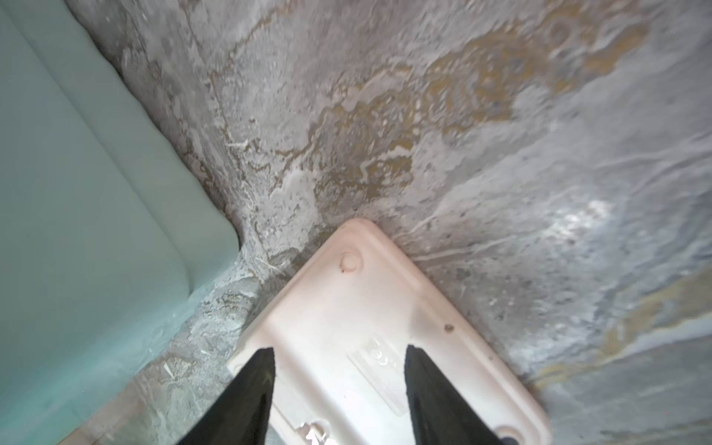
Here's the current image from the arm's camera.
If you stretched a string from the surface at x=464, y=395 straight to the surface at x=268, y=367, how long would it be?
0.083 m.
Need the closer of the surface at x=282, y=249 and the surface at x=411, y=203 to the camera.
The surface at x=411, y=203.
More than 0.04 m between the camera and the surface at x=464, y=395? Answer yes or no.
Yes.
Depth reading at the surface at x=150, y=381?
0.296 m.
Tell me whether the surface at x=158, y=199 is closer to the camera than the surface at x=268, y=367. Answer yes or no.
No.
